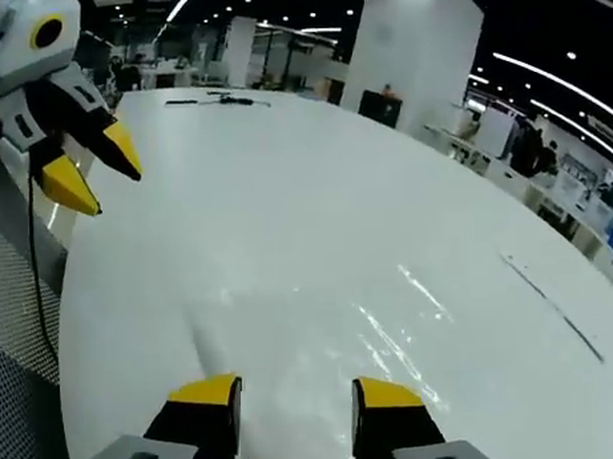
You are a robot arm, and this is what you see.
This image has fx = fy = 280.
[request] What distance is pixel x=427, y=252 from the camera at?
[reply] 1.2 feet
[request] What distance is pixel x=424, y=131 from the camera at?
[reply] 8.4 feet
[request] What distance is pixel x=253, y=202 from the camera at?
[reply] 1.2 feet
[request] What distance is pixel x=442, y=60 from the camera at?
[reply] 7.5 feet
